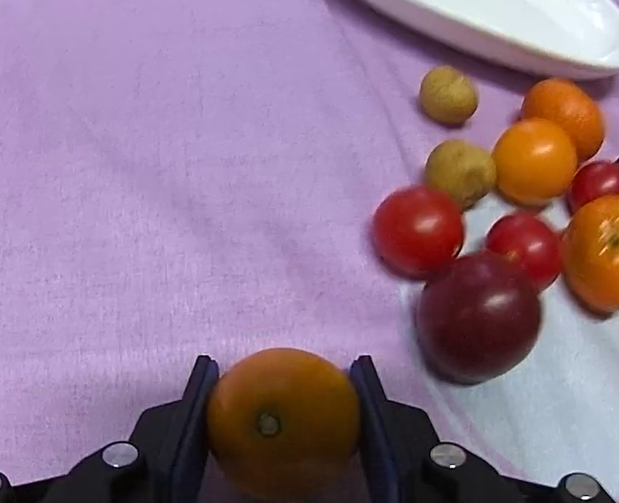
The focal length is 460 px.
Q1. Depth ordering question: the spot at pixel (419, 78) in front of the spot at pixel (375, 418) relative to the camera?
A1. no

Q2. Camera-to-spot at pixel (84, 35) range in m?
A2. 0.210 meters

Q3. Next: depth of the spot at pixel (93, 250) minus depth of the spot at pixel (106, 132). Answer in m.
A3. -0.028 meters

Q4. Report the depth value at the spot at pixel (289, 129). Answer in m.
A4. 0.186 meters

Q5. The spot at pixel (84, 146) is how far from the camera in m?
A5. 0.170 meters

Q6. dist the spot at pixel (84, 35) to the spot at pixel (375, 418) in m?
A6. 0.240 meters

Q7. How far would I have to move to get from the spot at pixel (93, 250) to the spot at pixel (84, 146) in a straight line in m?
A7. 0.053 meters

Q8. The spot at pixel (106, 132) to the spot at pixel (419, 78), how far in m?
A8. 0.153 meters

